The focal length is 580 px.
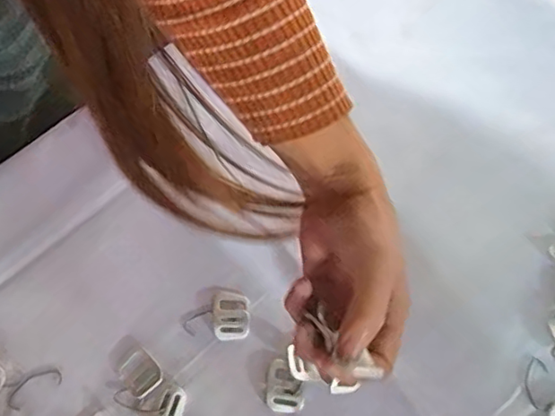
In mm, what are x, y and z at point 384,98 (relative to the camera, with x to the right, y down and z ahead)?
(89, -92, 487)

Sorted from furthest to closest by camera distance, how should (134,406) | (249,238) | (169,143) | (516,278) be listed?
(516,278) → (134,406) → (249,238) → (169,143)

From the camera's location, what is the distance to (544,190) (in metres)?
0.450

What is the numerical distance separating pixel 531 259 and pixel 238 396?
23.4 cm

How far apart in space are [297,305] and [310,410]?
9.5 cm

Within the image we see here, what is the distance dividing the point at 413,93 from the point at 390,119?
3.2 cm

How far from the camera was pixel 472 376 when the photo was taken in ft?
1.311

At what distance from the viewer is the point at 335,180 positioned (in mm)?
331

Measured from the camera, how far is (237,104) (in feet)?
1.066

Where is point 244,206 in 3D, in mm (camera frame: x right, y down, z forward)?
(-19, -1, 324)

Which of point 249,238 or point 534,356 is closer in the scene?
point 249,238

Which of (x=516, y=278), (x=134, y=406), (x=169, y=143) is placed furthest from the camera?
(x=516, y=278)

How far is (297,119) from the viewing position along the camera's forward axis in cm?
32.0

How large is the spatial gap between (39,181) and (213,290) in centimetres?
17.0

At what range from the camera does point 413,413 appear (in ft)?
1.275

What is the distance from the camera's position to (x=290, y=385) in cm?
39.0

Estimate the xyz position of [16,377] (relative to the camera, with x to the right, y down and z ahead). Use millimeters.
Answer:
(-181, 118, 392)

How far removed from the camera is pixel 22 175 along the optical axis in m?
0.455

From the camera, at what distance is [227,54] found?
0.309 metres

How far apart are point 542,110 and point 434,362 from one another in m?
0.226

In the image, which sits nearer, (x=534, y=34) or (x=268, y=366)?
(x=268, y=366)

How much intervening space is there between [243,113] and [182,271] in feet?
0.480

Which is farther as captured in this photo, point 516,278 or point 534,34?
point 534,34
